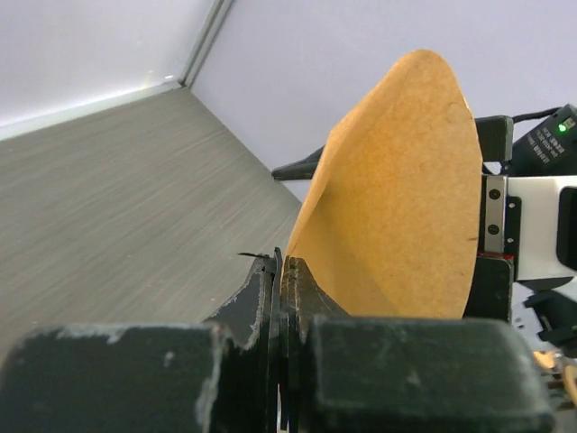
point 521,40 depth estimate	58.5 centimetres
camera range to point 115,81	70.2 centimetres
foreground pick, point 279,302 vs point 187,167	point 279,302
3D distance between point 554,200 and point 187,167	65.9 centimetres
